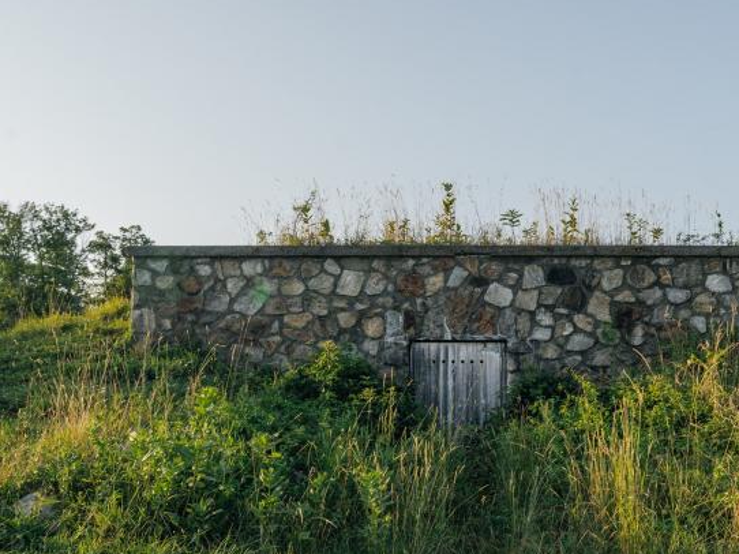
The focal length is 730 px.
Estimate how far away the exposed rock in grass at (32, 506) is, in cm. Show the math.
Edge pixels: (14, 505), (54, 503)
Actual size ~ 26.5 cm
Size in the image = sqrt((54 - 14)**2 + (505 - 503)**2) = 40 px
Distance from the camera = focal length * actual size / size in the image = 730 * 26.5 / 40 = 483.6 cm
